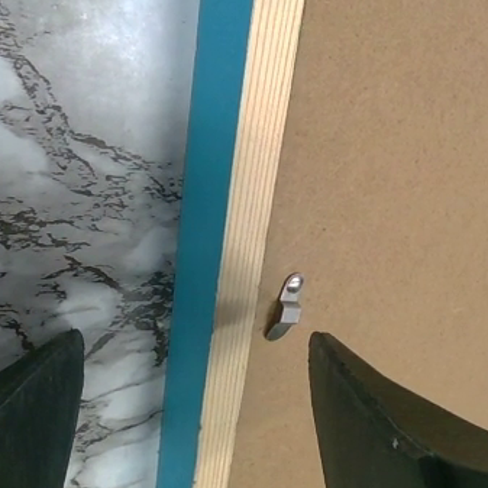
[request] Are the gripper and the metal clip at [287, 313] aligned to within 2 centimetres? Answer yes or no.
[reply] No
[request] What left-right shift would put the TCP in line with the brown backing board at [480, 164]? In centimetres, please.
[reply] Right 10.4 centimetres
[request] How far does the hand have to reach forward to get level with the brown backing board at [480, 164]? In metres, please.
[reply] Around 0.085 metres
